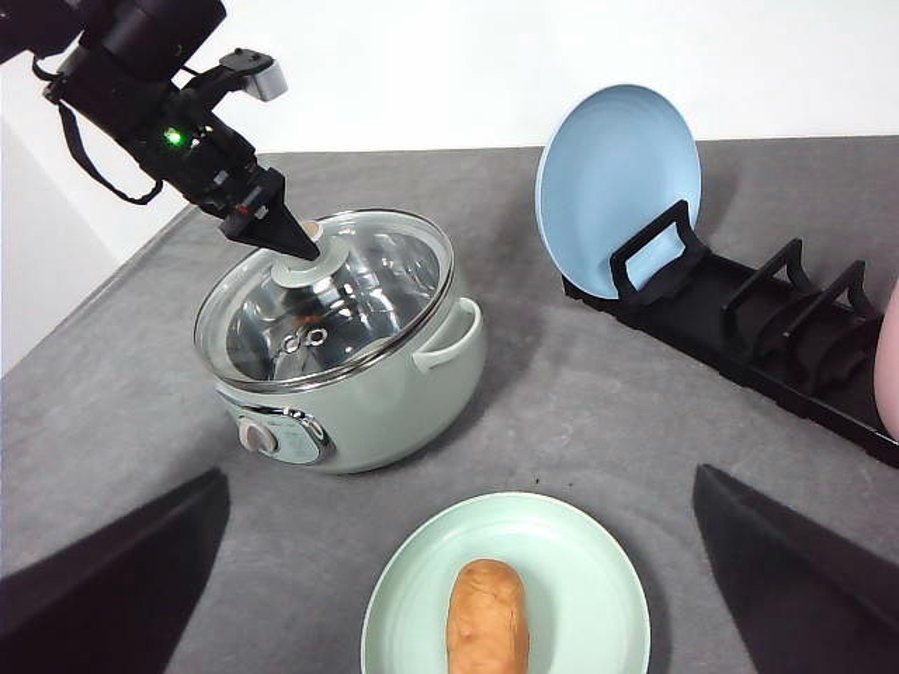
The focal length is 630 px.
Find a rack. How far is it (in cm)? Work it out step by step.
Location: (732, 305)
Edge pixels: (728, 378), (800, 241)
Apparent span = sqrt((800 - 728)^2 + (378 - 241)^2) = 155 px
Actual span: about 13.1 cm
Distance = focal length * actual span / apparent span = 630 * 13.1 / 155 = 53.2 cm
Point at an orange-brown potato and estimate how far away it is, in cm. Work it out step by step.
Location: (488, 639)
Edge pixels: (448, 616), (526, 616)
Apparent span = 526 - 448 = 78 px
Actual span: about 5.1 cm
Distance = focal length * actual span / apparent span = 630 * 5.1 / 78 = 41.2 cm
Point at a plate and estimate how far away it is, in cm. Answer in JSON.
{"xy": [620, 160], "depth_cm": 62.8}
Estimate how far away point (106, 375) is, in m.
0.803
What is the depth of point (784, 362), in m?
0.514
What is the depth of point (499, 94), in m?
0.905
